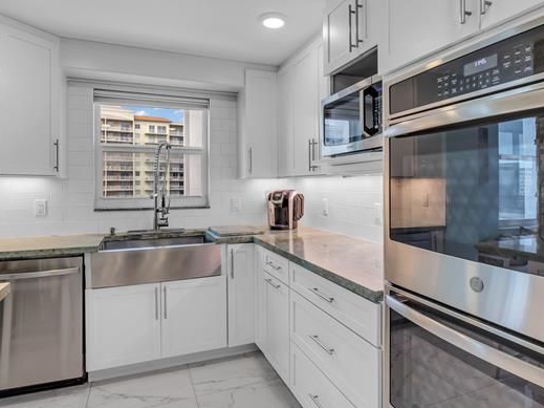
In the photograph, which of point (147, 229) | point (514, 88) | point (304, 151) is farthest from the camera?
point (147, 229)

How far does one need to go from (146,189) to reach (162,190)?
0.14 meters

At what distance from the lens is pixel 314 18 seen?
227cm

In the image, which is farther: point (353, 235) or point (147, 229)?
point (147, 229)

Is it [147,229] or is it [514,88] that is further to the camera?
[147,229]

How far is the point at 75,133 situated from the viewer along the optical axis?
296 cm

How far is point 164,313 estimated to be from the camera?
2620 mm

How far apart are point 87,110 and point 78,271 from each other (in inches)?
52.4

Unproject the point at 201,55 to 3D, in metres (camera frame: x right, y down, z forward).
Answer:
(-0.56, -1.21, 2.94)

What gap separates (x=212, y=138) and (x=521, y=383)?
2931 mm

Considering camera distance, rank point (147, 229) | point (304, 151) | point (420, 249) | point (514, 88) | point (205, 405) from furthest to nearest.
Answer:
point (147, 229) > point (304, 151) > point (205, 405) > point (420, 249) > point (514, 88)

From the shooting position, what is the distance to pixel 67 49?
265cm

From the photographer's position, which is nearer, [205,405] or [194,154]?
[205,405]

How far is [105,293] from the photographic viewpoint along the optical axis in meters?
2.49

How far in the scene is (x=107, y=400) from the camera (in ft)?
7.60

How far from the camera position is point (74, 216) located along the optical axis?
2.98 meters

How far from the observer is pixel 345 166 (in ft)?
6.33

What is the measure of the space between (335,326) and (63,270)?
1.77 m

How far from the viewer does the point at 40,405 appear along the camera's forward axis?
227 centimetres

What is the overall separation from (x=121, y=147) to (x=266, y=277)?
1.68m

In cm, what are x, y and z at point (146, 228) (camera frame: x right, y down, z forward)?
(-105, 20, 315)

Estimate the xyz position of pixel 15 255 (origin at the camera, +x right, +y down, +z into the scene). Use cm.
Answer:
(-152, 30, 226)

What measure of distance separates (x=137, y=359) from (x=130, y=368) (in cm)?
11
